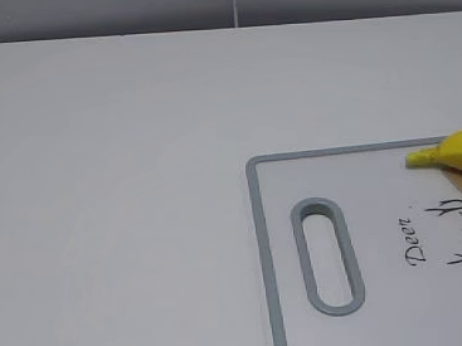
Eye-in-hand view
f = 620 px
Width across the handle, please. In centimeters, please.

Just about 4.0 cm.

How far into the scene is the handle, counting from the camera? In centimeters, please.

Depth: 47.7 cm.

